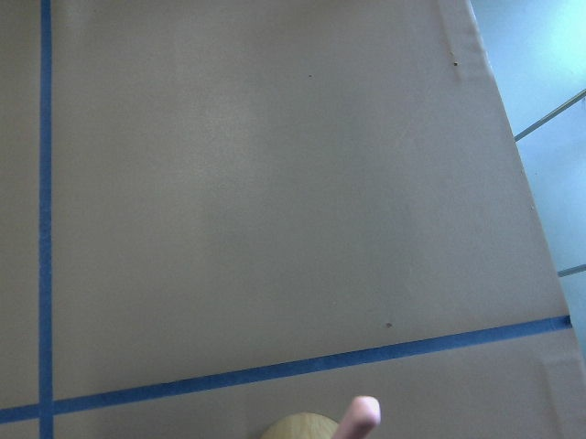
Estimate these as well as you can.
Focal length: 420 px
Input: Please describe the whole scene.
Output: A flat, dull grey-brown surface fills most of the view, marked with blue lines that meet near the lower left. At the bottom edge, a rounded yellowish-tan object is partly visible beside a pink rod-like tip. A paler, blue-grey area with dark lines shows beyond the surface on the right.
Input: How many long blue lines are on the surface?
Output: There are two long blue lines.
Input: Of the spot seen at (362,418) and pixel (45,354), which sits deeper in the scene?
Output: pixel (45,354)
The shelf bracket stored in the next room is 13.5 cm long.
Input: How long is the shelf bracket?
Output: The shelf bracket is 13.5 cm long.
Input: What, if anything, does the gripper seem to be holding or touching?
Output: Possibly a rounded yellowish-tan object
